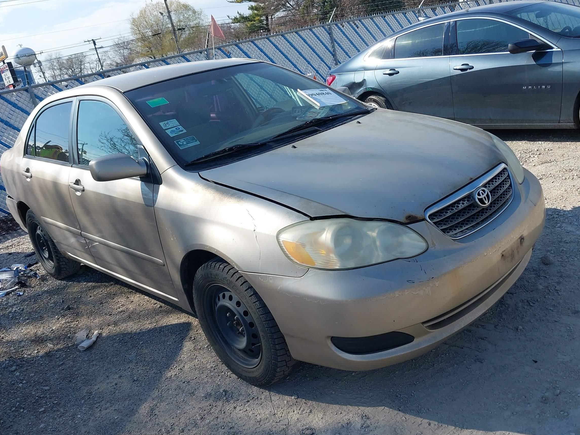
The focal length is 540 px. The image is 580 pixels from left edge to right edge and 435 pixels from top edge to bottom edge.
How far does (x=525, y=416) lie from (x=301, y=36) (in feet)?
42.6

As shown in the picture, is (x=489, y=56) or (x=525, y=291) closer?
(x=525, y=291)

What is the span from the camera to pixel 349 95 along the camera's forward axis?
4.36 m

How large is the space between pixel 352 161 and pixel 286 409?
1368 mm

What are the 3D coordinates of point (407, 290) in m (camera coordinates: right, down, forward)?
(0.52, 0.32, 2.38)

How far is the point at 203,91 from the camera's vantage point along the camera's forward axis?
373cm

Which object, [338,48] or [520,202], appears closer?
[520,202]

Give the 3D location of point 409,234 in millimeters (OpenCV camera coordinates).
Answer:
(554, 79, 2502)

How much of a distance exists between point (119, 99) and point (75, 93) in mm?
805

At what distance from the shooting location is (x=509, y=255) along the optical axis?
276 centimetres

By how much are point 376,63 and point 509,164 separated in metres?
4.55

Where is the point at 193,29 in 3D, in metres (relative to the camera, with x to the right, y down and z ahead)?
(-11.31, -22.14, 63.13)

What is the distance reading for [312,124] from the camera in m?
3.61

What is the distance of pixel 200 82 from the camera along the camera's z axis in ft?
12.5

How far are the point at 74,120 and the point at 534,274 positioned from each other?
3.48m

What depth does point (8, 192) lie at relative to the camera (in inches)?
209

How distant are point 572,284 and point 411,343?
1.51 meters

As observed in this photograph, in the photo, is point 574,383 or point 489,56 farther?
point 489,56

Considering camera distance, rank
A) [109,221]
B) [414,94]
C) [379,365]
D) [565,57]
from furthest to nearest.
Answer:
[414,94] > [565,57] > [109,221] > [379,365]

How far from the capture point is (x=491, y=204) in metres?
2.84

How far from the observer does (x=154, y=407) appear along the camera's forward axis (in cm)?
308

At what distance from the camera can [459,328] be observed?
8.55 ft

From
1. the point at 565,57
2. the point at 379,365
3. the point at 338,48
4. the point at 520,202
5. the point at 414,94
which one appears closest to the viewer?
the point at 379,365
